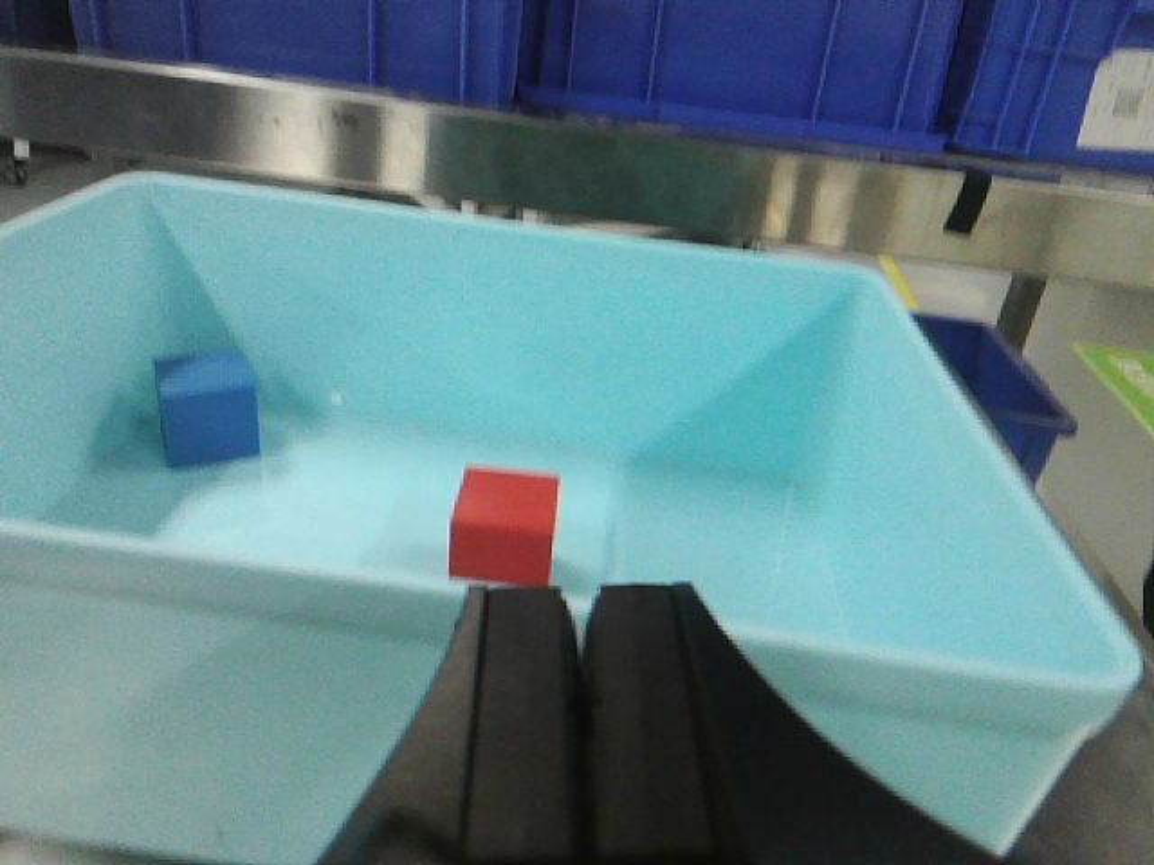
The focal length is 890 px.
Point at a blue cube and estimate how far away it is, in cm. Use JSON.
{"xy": [206, 391], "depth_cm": 35.7}
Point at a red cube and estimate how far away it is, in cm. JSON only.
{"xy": [502, 530], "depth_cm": 29.8}
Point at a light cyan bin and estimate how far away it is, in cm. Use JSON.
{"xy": [226, 631], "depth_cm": 18.5}
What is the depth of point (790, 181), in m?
0.573
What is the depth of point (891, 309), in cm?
33.3
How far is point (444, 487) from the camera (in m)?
0.377
